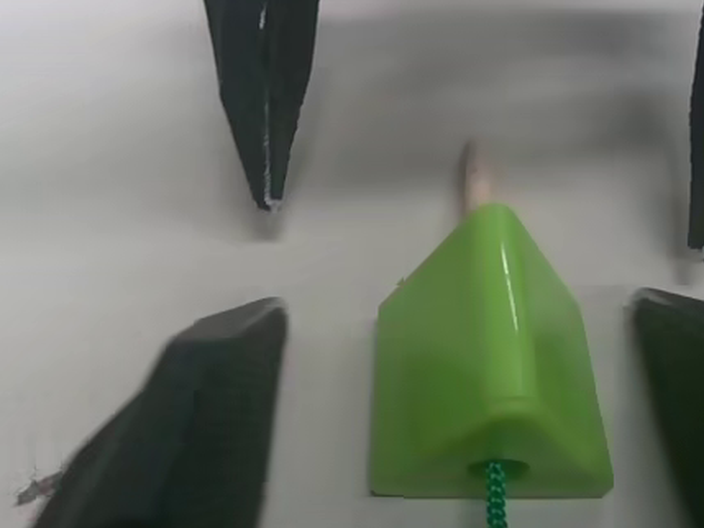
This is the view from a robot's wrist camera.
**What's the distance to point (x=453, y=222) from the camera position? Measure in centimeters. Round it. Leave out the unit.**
11

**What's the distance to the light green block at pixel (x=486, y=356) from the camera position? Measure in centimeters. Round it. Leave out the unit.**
7

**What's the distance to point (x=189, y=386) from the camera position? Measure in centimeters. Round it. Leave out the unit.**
7

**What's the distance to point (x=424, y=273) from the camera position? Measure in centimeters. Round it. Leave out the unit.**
9

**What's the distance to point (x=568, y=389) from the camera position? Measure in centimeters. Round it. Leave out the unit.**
8

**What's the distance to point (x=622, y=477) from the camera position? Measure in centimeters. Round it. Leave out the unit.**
9

